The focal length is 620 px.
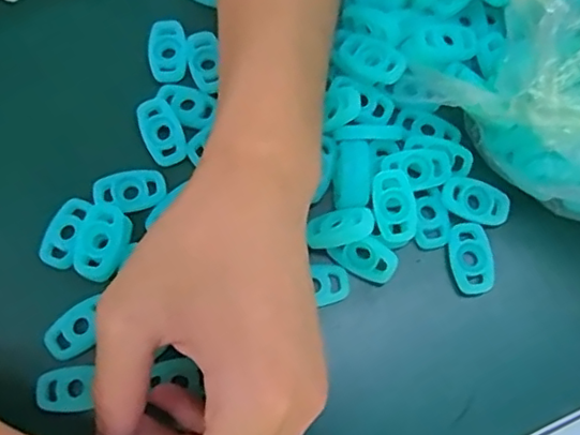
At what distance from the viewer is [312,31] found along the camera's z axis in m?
0.26

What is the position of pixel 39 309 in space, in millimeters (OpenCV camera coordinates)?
(-137, 50, 341)

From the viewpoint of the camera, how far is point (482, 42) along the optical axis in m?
0.30

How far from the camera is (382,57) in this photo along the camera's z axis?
289mm

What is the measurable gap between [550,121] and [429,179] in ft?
0.21

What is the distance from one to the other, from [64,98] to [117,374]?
0.20m

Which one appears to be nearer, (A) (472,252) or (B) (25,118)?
(A) (472,252)

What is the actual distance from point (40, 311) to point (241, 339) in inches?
7.31

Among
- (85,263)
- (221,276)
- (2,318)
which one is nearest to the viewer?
(221,276)

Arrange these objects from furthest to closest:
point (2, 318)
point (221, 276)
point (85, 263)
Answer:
point (2, 318), point (85, 263), point (221, 276)

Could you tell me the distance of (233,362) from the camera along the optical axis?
0.20 meters

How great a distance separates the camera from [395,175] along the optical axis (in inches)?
10.95

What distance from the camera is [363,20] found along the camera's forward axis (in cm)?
29.2

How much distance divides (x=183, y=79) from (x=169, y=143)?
0.04 meters

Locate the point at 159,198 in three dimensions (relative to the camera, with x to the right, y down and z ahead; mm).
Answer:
(-60, -9, 285)

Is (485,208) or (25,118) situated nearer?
(485,208)

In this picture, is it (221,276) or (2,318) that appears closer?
(221,276)

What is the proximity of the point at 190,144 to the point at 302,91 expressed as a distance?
0.07 meters

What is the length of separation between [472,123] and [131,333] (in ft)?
0.61

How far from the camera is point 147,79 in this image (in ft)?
1.20

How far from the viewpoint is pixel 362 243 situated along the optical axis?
272 millimetres

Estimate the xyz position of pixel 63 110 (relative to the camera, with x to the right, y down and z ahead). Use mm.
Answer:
(-131, -62, 362)

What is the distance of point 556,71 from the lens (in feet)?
0.72
